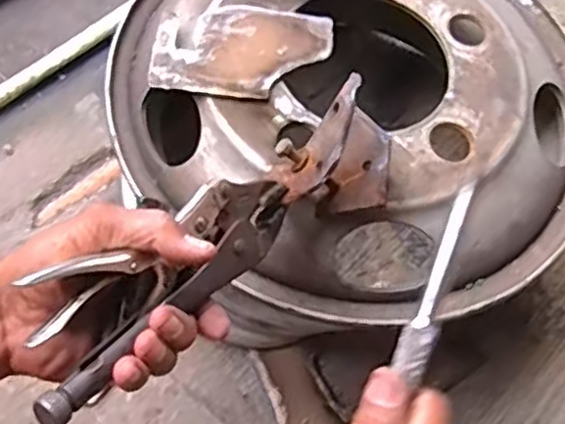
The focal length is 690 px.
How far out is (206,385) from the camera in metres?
0.68

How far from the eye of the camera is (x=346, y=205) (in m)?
0.50

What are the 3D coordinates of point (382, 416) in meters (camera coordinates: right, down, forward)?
(0.051, 0.105, 0.374)

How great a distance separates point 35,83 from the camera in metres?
0.80

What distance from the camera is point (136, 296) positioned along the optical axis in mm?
389

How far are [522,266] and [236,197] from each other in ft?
0.84

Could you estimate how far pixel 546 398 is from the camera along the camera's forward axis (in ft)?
2.29

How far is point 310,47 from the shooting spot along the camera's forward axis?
573mm

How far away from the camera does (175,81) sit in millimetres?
548

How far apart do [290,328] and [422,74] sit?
368mm

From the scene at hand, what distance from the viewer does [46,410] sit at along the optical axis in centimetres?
32.9

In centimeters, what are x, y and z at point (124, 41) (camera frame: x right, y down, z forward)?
(-14.5, -15.6, 60.8)

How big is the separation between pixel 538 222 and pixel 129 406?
0.40 meters

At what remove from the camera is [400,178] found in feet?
1.76

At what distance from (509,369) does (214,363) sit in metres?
0.29

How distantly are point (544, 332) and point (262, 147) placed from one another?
14.91 inches

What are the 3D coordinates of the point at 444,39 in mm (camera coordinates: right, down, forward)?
(142, -154, 606)
